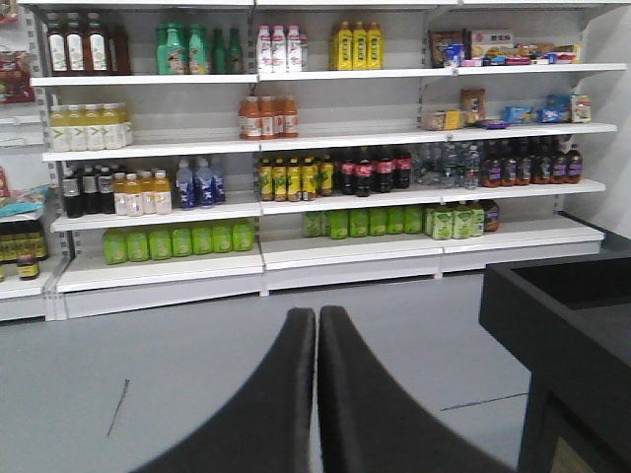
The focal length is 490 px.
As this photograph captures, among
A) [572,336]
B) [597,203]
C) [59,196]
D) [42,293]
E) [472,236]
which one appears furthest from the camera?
[597,203]

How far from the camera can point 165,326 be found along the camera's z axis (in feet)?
6.854

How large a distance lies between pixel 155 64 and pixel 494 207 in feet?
6.048

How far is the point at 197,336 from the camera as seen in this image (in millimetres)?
2005

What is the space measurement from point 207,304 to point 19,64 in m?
1.358

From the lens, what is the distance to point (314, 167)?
236.3cm

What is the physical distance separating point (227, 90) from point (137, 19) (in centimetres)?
49.0

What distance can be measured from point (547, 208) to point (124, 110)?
7.891 feet

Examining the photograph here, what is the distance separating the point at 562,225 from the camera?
2743mm

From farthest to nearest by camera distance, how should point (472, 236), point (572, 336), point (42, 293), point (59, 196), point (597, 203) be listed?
point (597, 203), point (472, 236), point (59, 196), point (42, 293), point (572, 336)

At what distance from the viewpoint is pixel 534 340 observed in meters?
0.638

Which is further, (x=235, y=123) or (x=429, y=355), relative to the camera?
(x=235, y=123)

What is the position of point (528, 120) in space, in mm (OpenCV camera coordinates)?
(1167, -546, 2658)

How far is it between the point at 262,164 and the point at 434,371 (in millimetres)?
1230

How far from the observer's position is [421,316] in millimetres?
2118

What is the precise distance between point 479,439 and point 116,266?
1.716 meters

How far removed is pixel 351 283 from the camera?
2.448 meters

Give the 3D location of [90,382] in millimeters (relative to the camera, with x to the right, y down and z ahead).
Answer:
(-781, 567, 1733)

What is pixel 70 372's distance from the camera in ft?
5.862

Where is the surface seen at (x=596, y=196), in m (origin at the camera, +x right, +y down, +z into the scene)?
(1.632, -0.144, 2.831)

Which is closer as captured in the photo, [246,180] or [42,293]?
[42,293]

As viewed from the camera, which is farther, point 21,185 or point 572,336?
point 21,185

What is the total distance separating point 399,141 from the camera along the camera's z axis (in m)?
2.346
